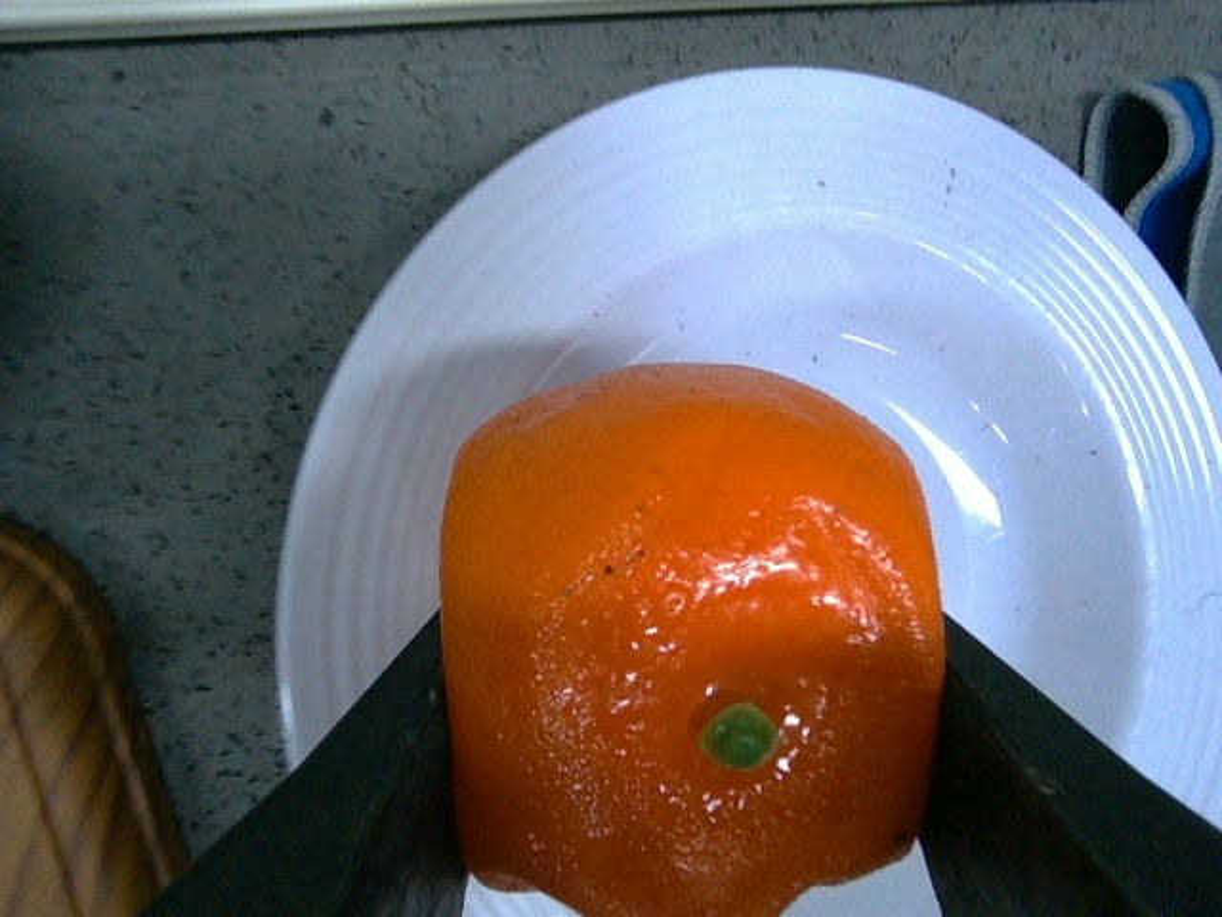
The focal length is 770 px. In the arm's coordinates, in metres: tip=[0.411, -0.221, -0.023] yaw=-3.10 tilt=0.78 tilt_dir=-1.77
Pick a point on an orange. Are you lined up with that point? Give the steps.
Orange: at (694, 610)
Where the gripper would land if it went straight down: (686, 608)
Gap right in the image ≈ -0.009 m
Gap up in the image ≈ -0.002 m
Image right, in the arm's axes = (cos(yaw), sin(yaw)) = (cos(-3.10), sin(-3.10)) = (-0.999, -0.042)
Image up, in the arm's axes = (-sin(yaw), cos(yaw)) = (0.042, -0.999)
Move = gap right × image right + gap up × image up = -0.009 × (-0.999, -0.042) + (-0.002) × (0.042, -0.999) = (0.009, 0.002) m
Target = tip + move = (0.411, -0.221) + (0.009, 0.002) = (0.420, -0.219) m
Distance to move = √(0.009² + 0.002²) = 0.009 m
Lined up (within 0.02 m)? 0.009 < 0.02, so yes
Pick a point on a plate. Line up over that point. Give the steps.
Plate: at (837, 230)
Where the gripper would land if it went straight down: (686, 608)
Gap right in the image ≈ 0.050 m
Gap up in the image ≈ 0.085 m
Image right, in the arm's axes = (cos(yaw), sin(yaw)) = (cos(-3.10), sin(-3.10)) = (-0.999, -0.042)
Image up, in the arm's axes = (-sin(yaw), cos(yaw)) = (0.042, -0.999)
Move = gap right × image right + gap up × image up = 0.050 × (-0.999, -0.042) + 0.085 × (0.042, -0.999) = (-0.046, -0.087) m
Target = tip + move = (0.411, -0.221) + (-0.046, -0.087) = (0.365, -0.308) m
Distance to move = √((-0.046)² + (-0.087)²) = 0.098 m
Lined up already (within 0.02 m)? 0.098 ≥ 0.02, so no
